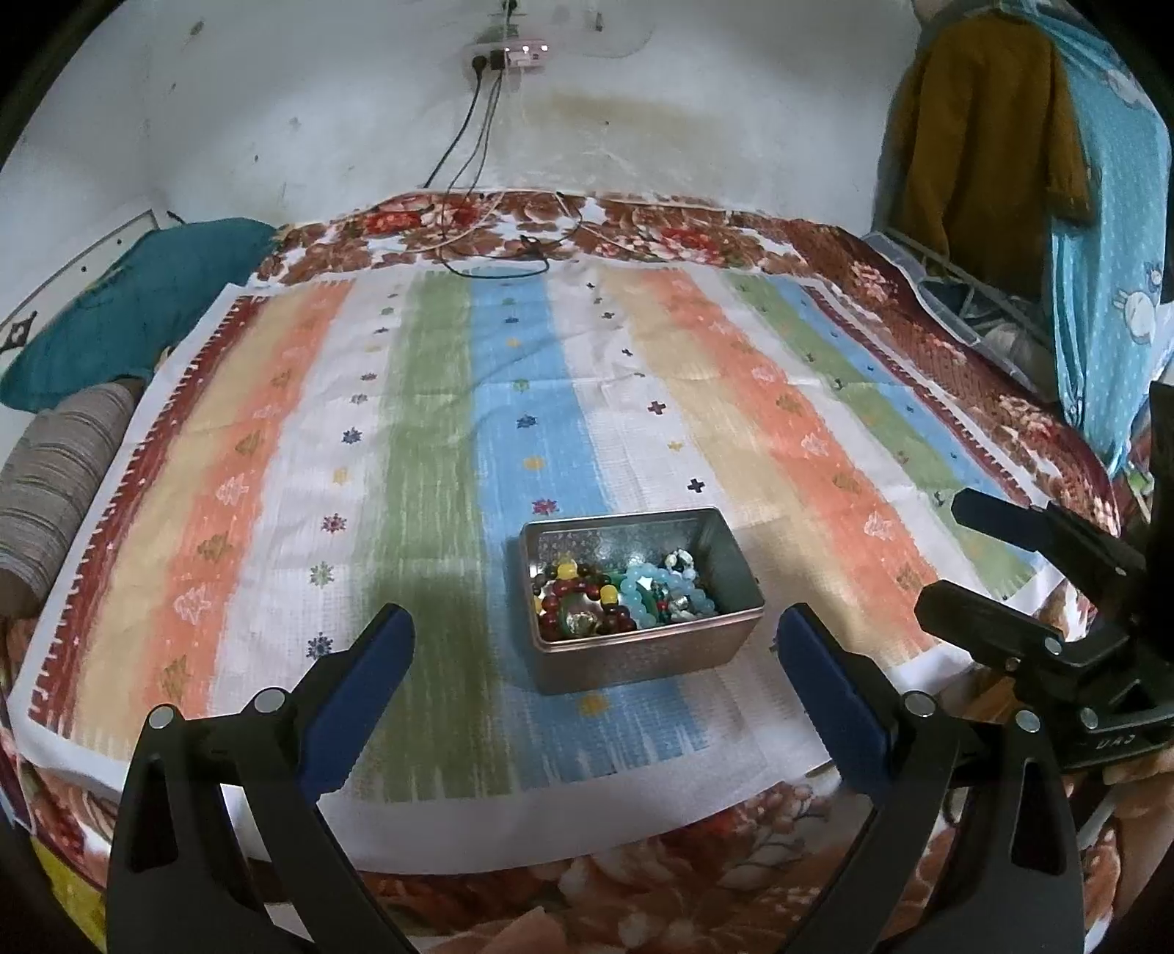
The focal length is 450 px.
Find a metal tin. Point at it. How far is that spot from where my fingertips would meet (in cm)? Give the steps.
Where the fingertips would meet: at (594, 602), depth ≈ 13.1 cm
Metal tin: at (605, 541), depth ≈ 31.6 cm
Forward = object depth − fingertip depth = 31.6 − 13.1 = 18.5 cm
Right of the fingertips ≈ 0.8 cm
Down from the fingertips ≈ 0.5 cm
Distance = √(forward² + right² + down²) = √(18.5² + 0.8² + 0.5²) = 18.5 cm
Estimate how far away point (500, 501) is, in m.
0.382
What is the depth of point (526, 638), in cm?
29.4
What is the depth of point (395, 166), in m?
0.789
